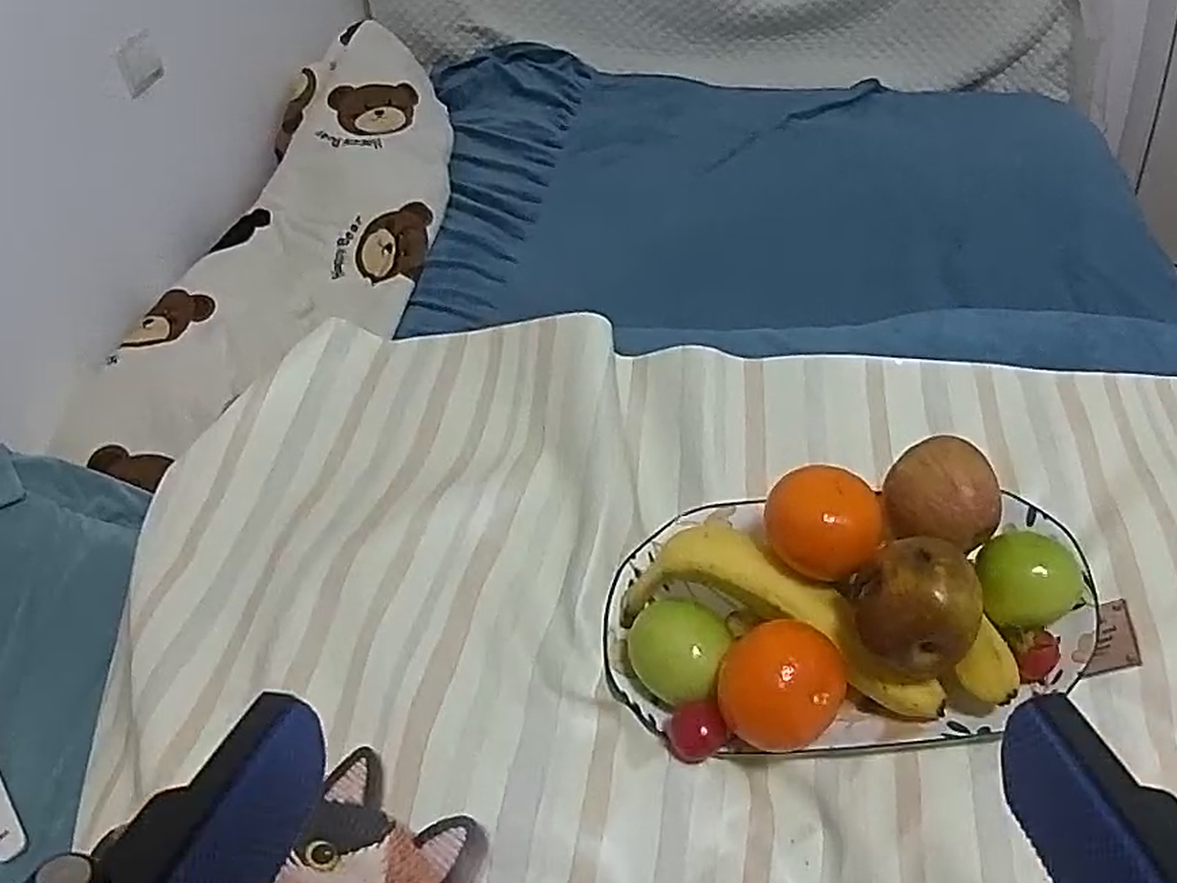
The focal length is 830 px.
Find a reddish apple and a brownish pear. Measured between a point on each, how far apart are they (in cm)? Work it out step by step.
Reddish apple: pixel (942, 489), depth ≈ 41.3 cm
Brownish pear: pixel (918, 601), depth ≈ 36.1 cm
Difference in the image plane ≈ 5.7 cm
Depth difference = 41.3 - 36.1 = 5.2 cm
Total distance = sqrt(difference in the image plane^2 + depth difference^2) = sqrt(5.7^2 + 5.2^2) = 7.7 cm
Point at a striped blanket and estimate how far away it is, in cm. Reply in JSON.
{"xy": [519, 595], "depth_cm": 45.7}
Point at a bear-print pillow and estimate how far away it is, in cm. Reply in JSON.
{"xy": [329, 188], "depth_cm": 120.2}
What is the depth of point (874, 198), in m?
1.26
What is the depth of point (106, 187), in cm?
91.2
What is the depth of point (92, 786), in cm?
41.1
